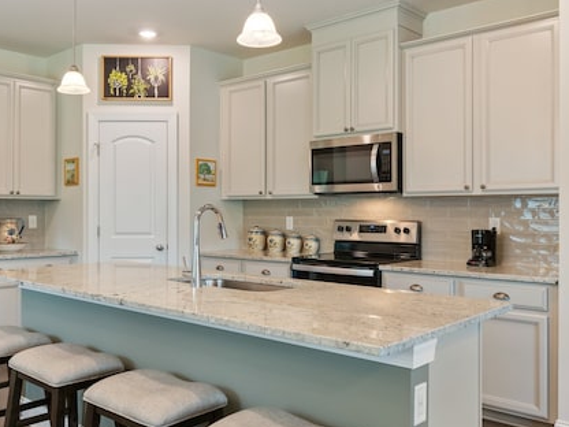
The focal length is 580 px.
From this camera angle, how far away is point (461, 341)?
6.81 ft

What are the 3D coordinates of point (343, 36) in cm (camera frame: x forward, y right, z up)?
(428, 43, 130)

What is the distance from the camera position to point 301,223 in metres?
5.08

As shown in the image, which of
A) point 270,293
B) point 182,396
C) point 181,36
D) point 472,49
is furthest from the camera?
point 181,36

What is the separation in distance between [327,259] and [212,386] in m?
2.18

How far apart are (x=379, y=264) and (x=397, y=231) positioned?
0.59 meters

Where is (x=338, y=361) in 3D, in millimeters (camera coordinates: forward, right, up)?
(1914, 173, -480)

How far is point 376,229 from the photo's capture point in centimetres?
450

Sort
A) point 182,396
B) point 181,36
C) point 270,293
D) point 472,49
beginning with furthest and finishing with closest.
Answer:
point 181,36, point 472,49, point 270,293, point 182,396

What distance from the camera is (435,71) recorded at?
3915mm

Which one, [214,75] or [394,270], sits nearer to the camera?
[394,270]

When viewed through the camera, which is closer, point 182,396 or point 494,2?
point 182,396

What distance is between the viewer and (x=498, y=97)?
3658mm

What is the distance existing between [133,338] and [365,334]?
1391 mm

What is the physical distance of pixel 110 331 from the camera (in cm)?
276

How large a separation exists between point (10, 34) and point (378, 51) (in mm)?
2948

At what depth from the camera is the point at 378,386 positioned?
1818 mm

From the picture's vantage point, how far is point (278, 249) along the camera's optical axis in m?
4.94

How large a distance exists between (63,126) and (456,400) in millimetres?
4244

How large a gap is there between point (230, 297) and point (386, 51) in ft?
8.20

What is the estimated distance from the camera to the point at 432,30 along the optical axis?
4251 millimetres

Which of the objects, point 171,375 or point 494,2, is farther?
point 494,2

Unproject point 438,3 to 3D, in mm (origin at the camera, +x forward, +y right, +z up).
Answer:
(4059, 1055, 1446)
